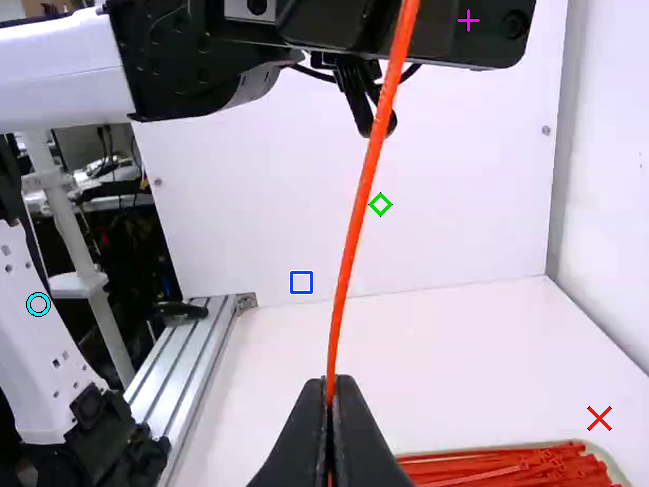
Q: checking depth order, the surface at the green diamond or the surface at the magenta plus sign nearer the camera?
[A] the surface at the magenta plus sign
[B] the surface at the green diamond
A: [A] the surface at the magenta plus sign
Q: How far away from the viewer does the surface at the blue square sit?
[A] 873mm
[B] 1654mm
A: [A] 873mm
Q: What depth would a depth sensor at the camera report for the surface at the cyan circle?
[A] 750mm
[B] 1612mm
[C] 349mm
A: [C] 349mm
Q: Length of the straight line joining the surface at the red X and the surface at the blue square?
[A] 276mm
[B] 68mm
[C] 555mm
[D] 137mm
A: [C] 555mm
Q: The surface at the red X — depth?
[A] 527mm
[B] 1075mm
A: [A] 527mm
